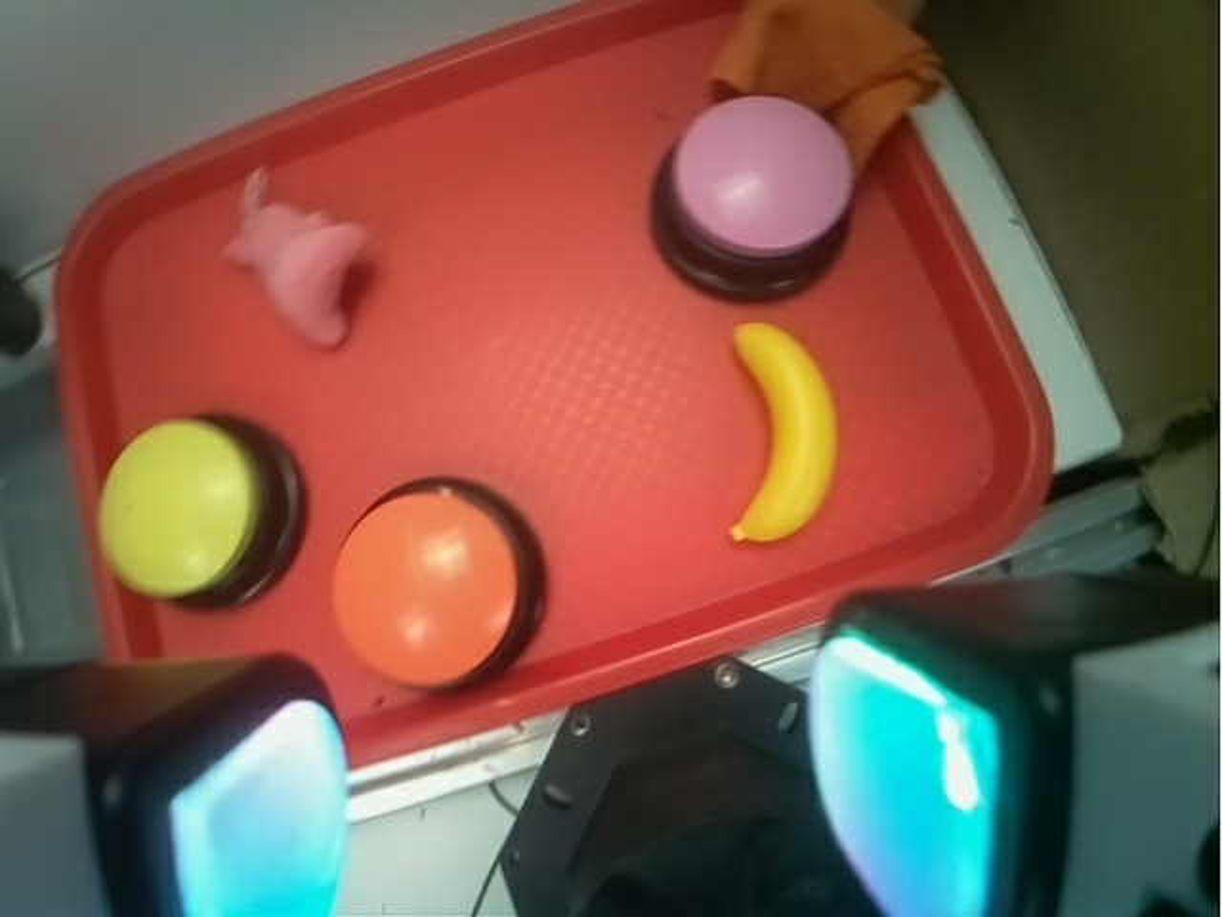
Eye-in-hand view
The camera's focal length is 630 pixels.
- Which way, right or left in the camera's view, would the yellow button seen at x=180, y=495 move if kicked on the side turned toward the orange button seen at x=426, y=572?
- left
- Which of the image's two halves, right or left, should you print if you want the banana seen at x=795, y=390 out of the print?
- left
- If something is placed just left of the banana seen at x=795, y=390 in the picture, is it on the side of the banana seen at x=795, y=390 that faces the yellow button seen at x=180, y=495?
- yes
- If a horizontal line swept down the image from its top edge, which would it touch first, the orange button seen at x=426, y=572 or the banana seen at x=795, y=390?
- the banana
